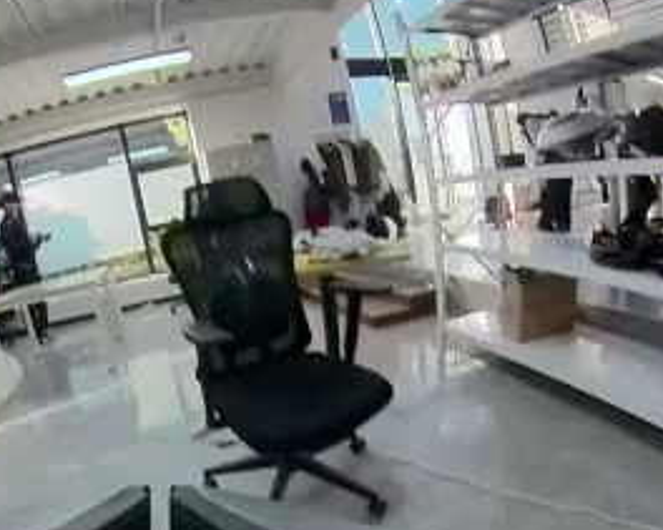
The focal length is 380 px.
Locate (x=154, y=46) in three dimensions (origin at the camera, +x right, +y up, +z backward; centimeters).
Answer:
(-150.6, 216.1, -315.2)

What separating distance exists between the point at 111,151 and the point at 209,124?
4.527 feet

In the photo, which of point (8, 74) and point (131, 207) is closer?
point (8, 74)

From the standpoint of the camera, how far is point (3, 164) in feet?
12.028

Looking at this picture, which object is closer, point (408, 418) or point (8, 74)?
point (408, 418)

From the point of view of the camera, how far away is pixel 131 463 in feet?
4.881

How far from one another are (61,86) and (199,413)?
3.912 meters

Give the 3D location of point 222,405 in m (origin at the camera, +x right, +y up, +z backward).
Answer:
(-0.326, -0.454, -1.146)

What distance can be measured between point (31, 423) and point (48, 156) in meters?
3.817

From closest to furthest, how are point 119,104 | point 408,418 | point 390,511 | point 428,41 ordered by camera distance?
point 390,511, point 408,418, point 119,104, point 428,41

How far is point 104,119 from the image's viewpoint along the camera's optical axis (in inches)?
162.84

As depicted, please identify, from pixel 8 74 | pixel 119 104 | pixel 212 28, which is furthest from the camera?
pixel 119 104

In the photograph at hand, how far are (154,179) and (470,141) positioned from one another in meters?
5.569

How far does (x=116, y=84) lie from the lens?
392.5 centimetres

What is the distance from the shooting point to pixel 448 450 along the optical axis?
1603mm

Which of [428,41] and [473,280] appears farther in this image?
[428,41]

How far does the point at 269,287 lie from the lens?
1437 mm

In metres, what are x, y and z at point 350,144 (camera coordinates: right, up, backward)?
(0.309, 1.635, -5.411)

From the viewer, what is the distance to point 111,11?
2.469 metres

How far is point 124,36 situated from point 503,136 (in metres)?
6.981

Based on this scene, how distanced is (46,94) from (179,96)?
1725 millimetres

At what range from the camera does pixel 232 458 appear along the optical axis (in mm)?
1574

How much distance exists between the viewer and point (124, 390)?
7.329 ft
